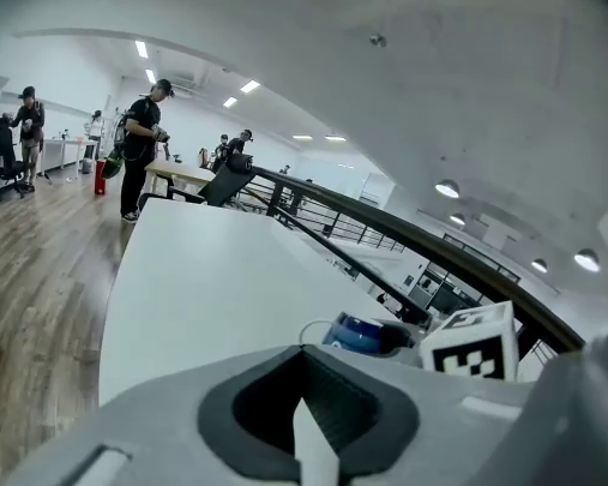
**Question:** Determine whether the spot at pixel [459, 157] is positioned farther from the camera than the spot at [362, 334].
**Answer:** Yes

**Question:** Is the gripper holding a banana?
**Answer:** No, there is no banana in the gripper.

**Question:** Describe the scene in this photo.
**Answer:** A gripper is held over a white table beside a dark railing in a bright, white-walled room with a wood-look floor. A blue object and a white cube with black markings sit near the gripper, and several people stand around in the background. Lights hang from the ceiling on the right, and the wide-angle lens makes the view look curved and tilted.

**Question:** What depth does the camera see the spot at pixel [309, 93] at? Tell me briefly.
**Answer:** Close to 2352 millimetres.

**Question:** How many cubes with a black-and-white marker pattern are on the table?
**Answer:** There is one cube with a black-and-white marker pattern.

